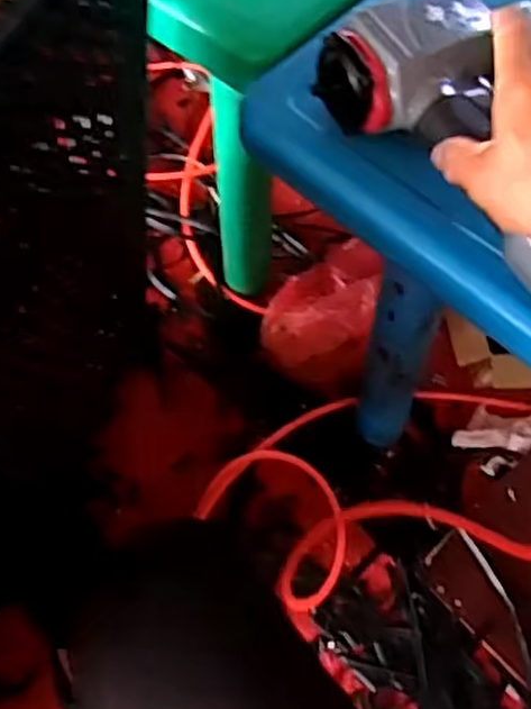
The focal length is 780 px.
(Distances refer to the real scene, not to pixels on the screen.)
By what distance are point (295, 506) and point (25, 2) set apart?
24.18 inches

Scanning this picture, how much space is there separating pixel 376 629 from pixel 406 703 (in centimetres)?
7.3

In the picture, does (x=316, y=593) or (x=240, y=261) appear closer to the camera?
(x=316, y=593)

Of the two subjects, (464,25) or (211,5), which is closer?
(464,25)

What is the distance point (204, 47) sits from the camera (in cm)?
54.8

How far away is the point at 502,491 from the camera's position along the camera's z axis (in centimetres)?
89.3

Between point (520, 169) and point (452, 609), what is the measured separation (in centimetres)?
60.9

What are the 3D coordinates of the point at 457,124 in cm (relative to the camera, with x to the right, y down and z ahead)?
(10.9, -13.1, 43.6)

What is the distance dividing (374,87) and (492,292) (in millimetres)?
133

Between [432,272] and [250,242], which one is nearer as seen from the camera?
[432,272]

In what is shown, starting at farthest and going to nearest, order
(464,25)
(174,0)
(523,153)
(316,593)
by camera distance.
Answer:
1. (316,593)
2. (174,0)
3. (464,25)
4. (523,153)

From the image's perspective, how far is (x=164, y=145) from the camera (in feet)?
3.730

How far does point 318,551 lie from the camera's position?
83.5cm

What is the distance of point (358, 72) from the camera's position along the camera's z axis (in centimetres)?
42.9

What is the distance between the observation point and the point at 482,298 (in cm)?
44.2

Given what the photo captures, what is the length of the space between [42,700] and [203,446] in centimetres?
31.0

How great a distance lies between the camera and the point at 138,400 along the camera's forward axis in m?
0.897

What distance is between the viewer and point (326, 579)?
0.823 m

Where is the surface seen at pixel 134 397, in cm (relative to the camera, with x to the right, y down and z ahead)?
(-15.1, 4.8, 89.5)

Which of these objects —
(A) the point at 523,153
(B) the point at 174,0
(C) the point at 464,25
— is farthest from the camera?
(B) the point at 174,0

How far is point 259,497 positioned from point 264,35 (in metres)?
0.492

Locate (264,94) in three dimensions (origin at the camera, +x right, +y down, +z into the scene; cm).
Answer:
(-0.1, -16.8, 49.5)

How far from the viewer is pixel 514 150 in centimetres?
34.1
